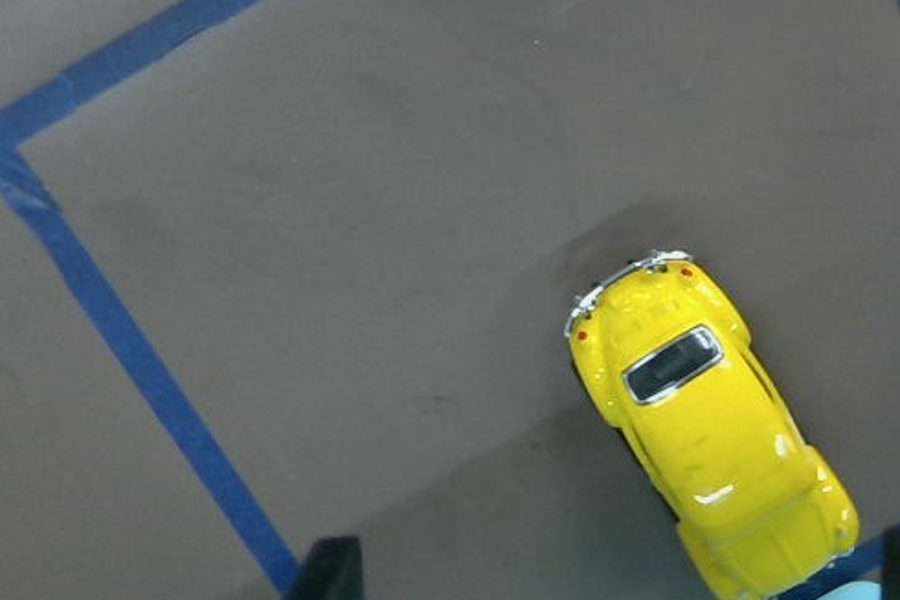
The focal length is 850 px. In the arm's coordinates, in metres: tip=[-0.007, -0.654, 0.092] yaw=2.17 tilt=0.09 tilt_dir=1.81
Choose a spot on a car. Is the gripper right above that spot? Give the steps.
Car: pixel (665, 364)
Spot straight below the gripper: (567, 403)
Offset right in the image ≈ 0.022 m
Offset up in the image ≈ 0.020 m
Image right, in the arm's axes = (cos(yaw), sin(yaw)) = (cos(2.17), sin(2.17)) = (-0.564, 0.826)
Image up, in the arm's axes = (-sin(yaw), cos(yaw)) = (-0.826, -0.564)
Move = offset right × image right + offset up × image up = 0.022 × (-0.564, 0.826) + 0.020 × (-0.826, -0.564) = (-0.029, 0.007) m
Target = tip + move = (-0.007, -0.654) + (-0.029, 0.007) = (-0.036, -0.647) m
Distance to move = √((-0.029)² + 0.007²) = 0.030 m
Lined up (within 0.02 m)? 0.030 ≥ 0.02, so no
